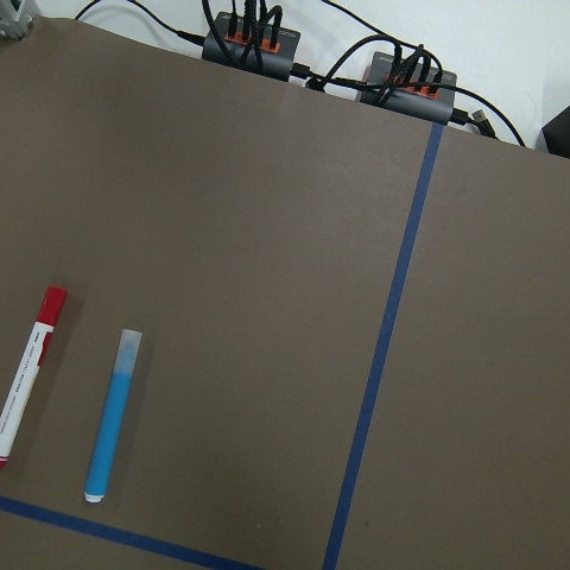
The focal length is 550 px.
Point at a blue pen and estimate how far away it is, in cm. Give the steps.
Position in the image: (101, 463)
Edge pixels: (92, 501), (132, 331)
Span in the image = sqrt((132 - 92)**2 + (501 - 331)**2) = 175 px
Real span ~ 13.2 cm
Depth = focal length * real span / span in the image = 550 * 13.2 / 175 = 41.5 cm
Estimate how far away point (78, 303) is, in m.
0.450
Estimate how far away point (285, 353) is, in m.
0.451
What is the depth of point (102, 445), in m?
0.422
